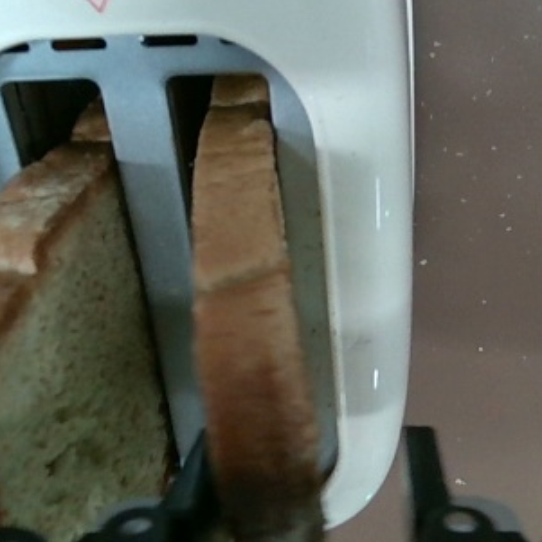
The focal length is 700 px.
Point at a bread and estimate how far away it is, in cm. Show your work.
Pixel: (251, 362)
Endpoints: (198, 359), (299, 345)
Span in pixels = √((299 - 198)² + (359 - 345)²) = 102 px
Real span ≈ 1.7 cm
Depth = focal length × real span / span in pixels = 700 × 1.7 / 102 = 11.7 cm
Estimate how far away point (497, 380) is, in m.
0.395
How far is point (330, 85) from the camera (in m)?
0.161
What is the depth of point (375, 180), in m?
0.172
